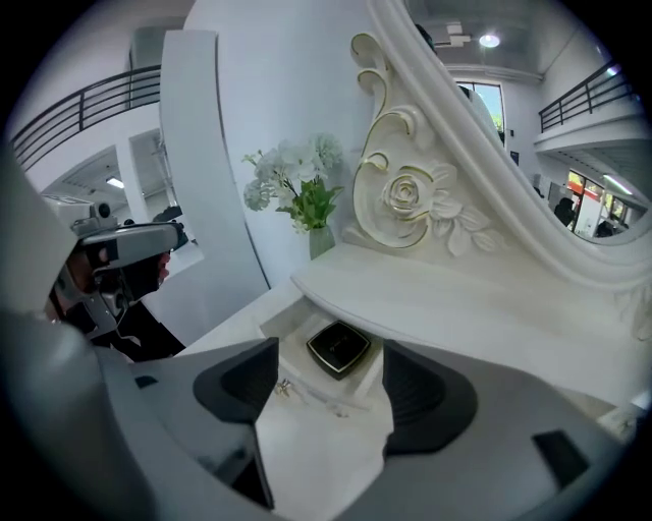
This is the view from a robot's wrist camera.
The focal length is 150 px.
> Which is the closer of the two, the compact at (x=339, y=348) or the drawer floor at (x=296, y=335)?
Measured from the camera, the closer of the compact at (x=339, y=348) and the drawer floor at (x=296, y=335) is the compact.
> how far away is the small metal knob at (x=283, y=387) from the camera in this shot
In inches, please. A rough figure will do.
The z-distance from the camera to the small metal knob at (x=283, y=387) is 5 inches.
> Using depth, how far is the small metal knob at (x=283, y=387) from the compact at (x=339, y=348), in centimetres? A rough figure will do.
The distance from the small metal knob at (x=283, y=387) to the compact at (x=339, y=348) is 8 centimetres.
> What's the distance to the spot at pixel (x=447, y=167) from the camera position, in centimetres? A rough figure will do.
The range from the camera to the spot at pixel (x=447, y=167) is 13 centimetres.
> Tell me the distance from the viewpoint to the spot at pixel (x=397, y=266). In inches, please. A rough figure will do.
The spot at pixel (x=397, y=266) has a depth from the camera of 8 inches.
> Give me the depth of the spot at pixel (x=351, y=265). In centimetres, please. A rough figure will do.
The estimated depth of the spot at pixel (x=351, y=265) from the camera is 23 centimetres.
